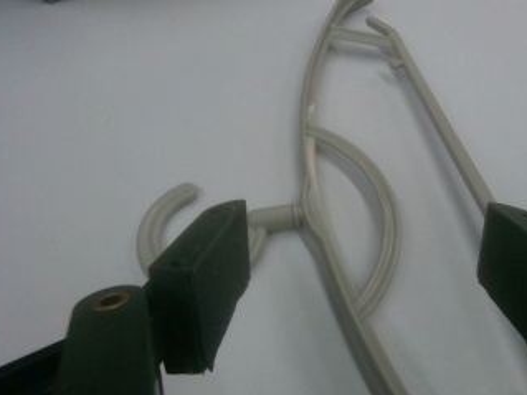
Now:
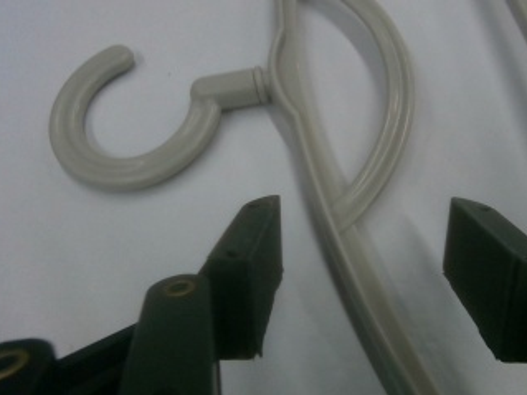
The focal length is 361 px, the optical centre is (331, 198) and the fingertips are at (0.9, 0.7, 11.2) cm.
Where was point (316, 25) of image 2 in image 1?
[330, 172]
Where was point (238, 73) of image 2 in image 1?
[279, 207]
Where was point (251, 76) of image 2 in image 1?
[290, 209]
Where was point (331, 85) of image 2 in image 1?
[343, 216]
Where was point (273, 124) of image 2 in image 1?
[303, 243]
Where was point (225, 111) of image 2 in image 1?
[268, 233]
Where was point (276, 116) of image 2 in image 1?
[305, 237]
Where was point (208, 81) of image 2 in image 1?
[258, 213]
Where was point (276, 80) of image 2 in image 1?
[307, 212]
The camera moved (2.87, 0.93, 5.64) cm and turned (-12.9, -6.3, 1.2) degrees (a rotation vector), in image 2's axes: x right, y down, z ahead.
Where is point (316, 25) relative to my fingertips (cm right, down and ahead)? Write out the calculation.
In image 1: (330, 172)
Lens distortion: small
Without the rotation = (330, 172) rotated by (12.9, 6.3, -1.2) degrees = (369, 87)
Shift in y = 87 − 25 = 62 px
Pixels from centre = 87 − 198 = -111 px
Depth = (focal length × move down − pixels from centre × move ahead) / shift = (361 × 0.93 − (-111) × 5.64) / 62 = (335.73 − (-626.04)) / 62 = 961.77 / 62 = 15.5 cm
Right of the camera = (x − centre x) × depth / focal length = (316 − 331) × 15.5 / 361 = -0.6 cm
Down from the camera = (y − centre y) × depth / focal length = (25 − 198) × 15.5 / 361 = -7.4 cm
From the fingertips = (right, down, depth) − fingertips = (-0.6, -7.4, 15.5) − (0.9, 0.7, 11.2) = (-1.5, -8.1, 4.3) cm
Between the fingers? no
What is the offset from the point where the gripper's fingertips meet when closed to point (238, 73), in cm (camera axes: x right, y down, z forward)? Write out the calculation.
In image 1: (279, 207)
Lens distortion: small
Without the rotation = (279, 207) rotated by (12.9, 6.3, -1.2) degrees = (318, 126)
Shift in x = 318 − 238 = 80 px
Pixels from centre = 318 − 331 = -13 px
Depth = (focal length × move right − pixels from centre × move ahead) / shift = (361 × 2.87 − (-13) × 5.64) / 80 = (1036.07 − (-73.32)) / 80 = 1109.39 / 80 = 13.9 cm
Right of the camera = (x − centre x) × depth / focal length = (238 − 331) × 13.9 / 361 = -3.6 cm
Down from the camera = (y − centre y) × depth / focal length = (73 − 198) × 13.9 / 361 = -4.8 cm
From the fingertips = (right, down, depth) − fingertips = (-3.6, -4.8, 13.9) − (0.9, 0.7, 11.2) = (-4.5, -5.5, 2.7) cm
Between the fingers? no
